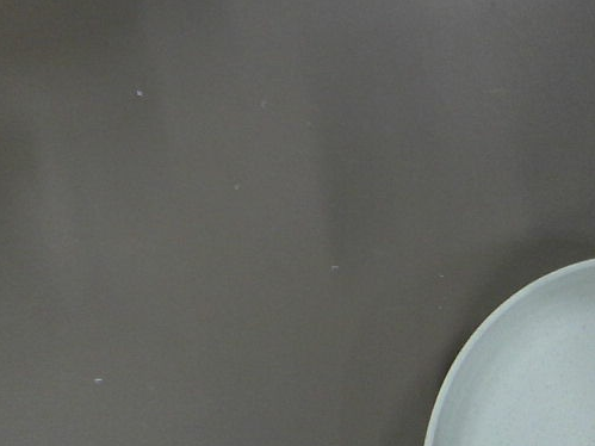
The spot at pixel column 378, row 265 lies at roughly 263 mm from the camera.
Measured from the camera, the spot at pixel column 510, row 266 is 268 mm away.
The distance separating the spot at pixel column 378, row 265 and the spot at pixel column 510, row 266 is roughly 64 mm.
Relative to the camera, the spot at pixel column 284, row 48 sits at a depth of 270 mm.
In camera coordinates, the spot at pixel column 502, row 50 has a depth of 279 mm.
